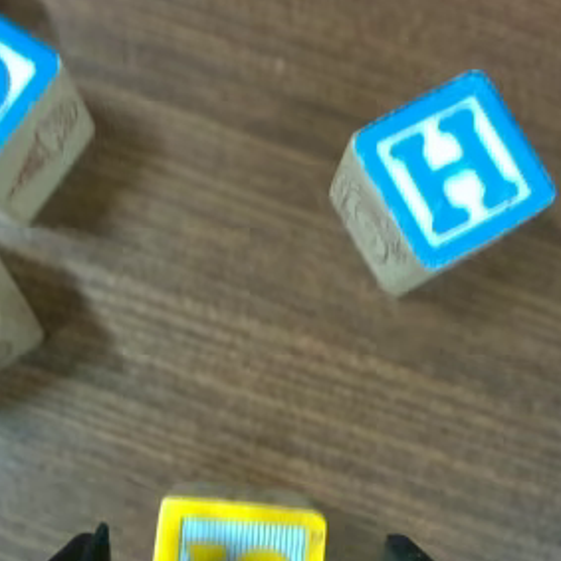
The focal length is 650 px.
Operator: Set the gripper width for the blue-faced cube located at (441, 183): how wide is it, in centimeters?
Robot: 3.9cm
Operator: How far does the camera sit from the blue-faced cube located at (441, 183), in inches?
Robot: 4.8in
